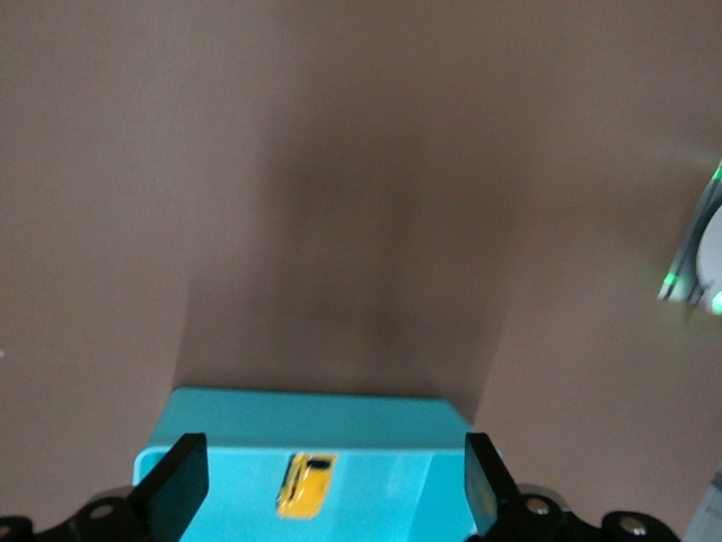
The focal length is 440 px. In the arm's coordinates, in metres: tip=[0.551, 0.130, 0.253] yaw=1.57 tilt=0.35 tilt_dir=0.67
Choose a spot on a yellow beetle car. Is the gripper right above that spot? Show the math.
Yellow beetle car: pixel (306, 484)
Where the gripper would land: (289, 247)
Error right in the image ≈ -0.006 m (measured parallel to the ground, though from here the point appears right of the landing spot)
Error up in the image ≈ -0.250 m
Image right, in the arm's axes = (cos(yaw), sin(yaw)) = (cos(1.57), sin(1.57)) = (0.001, 1.000)
Image up, in the arm's axes = (-sin(yaw), cos(yaw)) = (-1.000, 0.001)
Move = error right · image right + error up · image up = -0.006 · (0.001, 1.000) + (-0.250) · (-1.000, 0.001) = (0.250, -0.006) m
Goal = tip + move = (0.551, 0.130) + (0.250, -0.006) = (0.801, 0.124) m
Length of the move = √(0.250² + (-0.006)²) = 0.250 m
Lined up (within 0.02 m)? 0.250 ≥ 0.02, so no
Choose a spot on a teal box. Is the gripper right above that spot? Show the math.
Teal box: pixel (316, 413)
Where the gripper would land: (289, 247)
Error right in the image ≈ 0.010 m
Error up in the image ≈ -0.153 m
Image right, in the arm's axes = (cos(yaw), sin(yaw)) = (cos(1.57), sin(1.57)) = (0.001, 1.000)
Image up, in the arm's axes = (-sin(yaw), cos(yaw)) = (-1.000, 0.001)
Move = error right · image right + error up · image up = 0.010 · (0.001, 1.000) + (-0.153) · (-1.000, 0.001) = (0.153, 0.010) m
Goal = tip + move = (0.551, 0.130) + (0.153, 0.010) = (0.704, 0.140) m
Length of the move = √(0.153² + 0.010²) = 0.153 m
Lined up (within 0.02 m)? 0.153 ≥ 0.02, so no
